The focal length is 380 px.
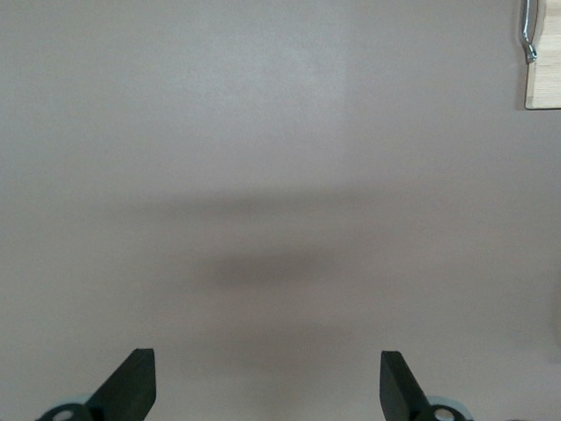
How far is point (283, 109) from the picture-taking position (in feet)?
1.647

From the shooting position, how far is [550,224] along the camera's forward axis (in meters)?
0.549

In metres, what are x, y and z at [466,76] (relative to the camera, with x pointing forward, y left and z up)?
(0.501, -0.248, 0.178)

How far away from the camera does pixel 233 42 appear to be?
0.482 metres

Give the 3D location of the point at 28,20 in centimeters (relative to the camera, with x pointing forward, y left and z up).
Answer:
(46.9, 30.3, 22.8)

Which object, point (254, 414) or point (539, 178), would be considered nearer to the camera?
point (539, 178)

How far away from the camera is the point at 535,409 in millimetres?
616

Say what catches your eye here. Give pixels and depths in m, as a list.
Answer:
- table (267, 388): 0.588 m

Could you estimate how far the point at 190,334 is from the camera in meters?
0.564

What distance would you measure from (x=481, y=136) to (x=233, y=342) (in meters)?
0.461

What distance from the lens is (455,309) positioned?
57.2 cm

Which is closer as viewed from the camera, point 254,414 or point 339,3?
point 339,3

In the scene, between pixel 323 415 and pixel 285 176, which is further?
pixel 323 415

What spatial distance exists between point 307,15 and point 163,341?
19.32 inches

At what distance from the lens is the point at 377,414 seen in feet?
1.988

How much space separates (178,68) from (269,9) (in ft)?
0.444

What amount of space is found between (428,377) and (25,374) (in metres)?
0.611

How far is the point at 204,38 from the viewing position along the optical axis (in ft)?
1.576
